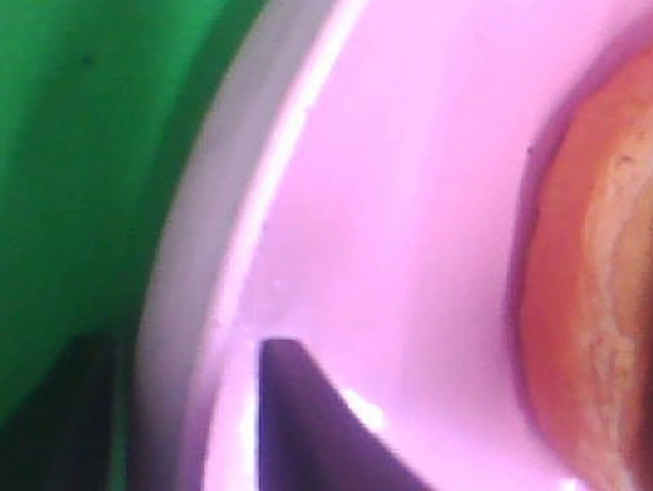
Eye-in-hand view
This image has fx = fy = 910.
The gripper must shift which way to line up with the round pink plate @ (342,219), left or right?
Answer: right
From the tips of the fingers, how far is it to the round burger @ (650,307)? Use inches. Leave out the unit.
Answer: 2.8
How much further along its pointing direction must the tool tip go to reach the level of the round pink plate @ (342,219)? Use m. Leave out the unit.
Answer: 0.012
